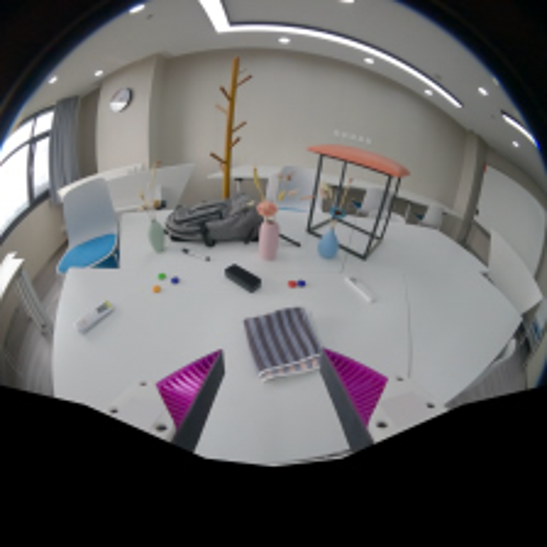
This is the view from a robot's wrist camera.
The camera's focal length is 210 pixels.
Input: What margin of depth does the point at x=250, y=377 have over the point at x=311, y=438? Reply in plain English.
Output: That's about 116 millimeters.
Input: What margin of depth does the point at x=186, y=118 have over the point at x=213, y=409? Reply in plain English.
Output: That's about 1709 millimeters.
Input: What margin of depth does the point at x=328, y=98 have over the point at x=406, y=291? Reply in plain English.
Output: That's about 1275 millimeters.
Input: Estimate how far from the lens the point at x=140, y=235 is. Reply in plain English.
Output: The camera is 941 millimeters from the point at x=140, y=235.
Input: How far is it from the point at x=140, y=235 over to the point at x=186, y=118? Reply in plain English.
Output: 2217 millimeters or so.
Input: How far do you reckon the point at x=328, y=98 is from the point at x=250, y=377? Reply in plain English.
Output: The distance is about 3101 millimeters.
